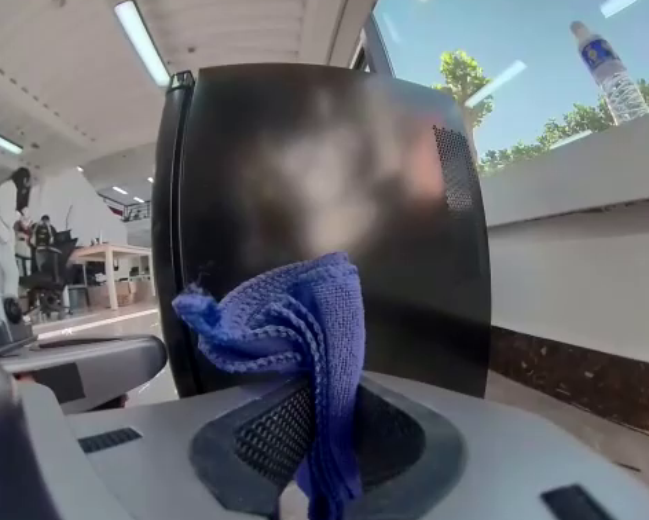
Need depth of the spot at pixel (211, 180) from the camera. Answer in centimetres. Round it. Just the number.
18

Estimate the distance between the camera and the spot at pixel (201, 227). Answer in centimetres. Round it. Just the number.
17

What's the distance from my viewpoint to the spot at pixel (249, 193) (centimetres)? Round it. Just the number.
19

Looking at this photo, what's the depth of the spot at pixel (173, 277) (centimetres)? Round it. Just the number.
16

